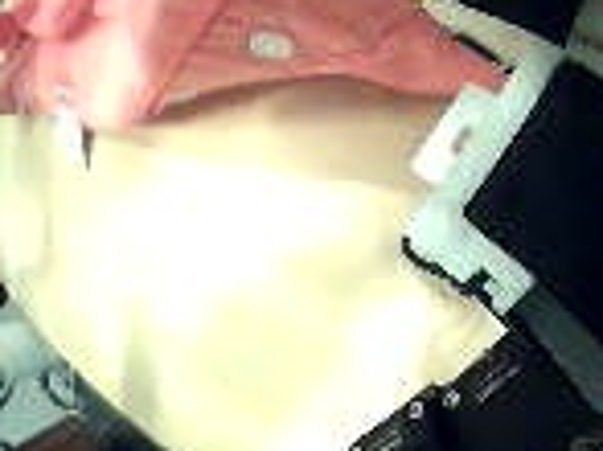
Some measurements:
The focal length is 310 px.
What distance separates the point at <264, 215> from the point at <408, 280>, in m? Roughly 0.101 m.
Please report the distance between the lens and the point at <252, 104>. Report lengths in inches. Roughly 8.0 in.
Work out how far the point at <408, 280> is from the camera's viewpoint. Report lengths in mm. Roughly 175 mm.
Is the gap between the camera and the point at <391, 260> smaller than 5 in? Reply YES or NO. NO.
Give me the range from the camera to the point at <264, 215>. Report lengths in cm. Roughly 20.6 cm.
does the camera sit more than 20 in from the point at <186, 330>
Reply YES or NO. NO.
